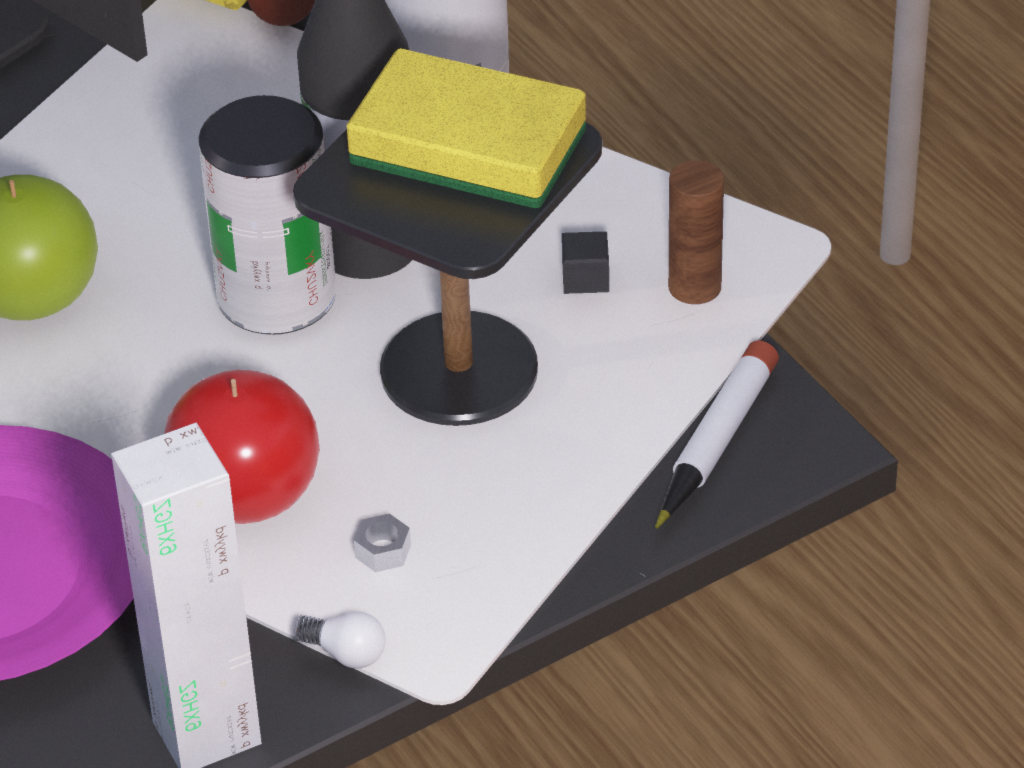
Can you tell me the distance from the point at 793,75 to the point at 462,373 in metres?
1.515

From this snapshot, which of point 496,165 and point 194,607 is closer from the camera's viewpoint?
point 194,607

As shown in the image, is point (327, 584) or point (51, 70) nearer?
point (327, 584)

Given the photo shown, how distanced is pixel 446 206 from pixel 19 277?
0.261 meters

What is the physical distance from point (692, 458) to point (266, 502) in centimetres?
22.3

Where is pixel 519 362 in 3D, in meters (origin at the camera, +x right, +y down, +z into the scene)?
(0.004, -0.012, 1.825)

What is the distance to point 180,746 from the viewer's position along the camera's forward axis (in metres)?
1.626

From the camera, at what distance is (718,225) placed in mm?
1832

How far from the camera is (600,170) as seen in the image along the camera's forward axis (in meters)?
1.948

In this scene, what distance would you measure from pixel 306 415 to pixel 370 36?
0.682ft

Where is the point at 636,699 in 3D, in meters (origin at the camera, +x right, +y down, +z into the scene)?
(0.100, 0.253, 2.718)

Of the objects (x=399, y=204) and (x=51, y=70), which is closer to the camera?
(x=399, y=204)

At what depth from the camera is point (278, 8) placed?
2025mm

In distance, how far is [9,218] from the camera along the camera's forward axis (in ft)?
5.975

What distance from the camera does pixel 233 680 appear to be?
5.291ft

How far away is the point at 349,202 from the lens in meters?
1.709

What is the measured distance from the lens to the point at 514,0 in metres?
3.371
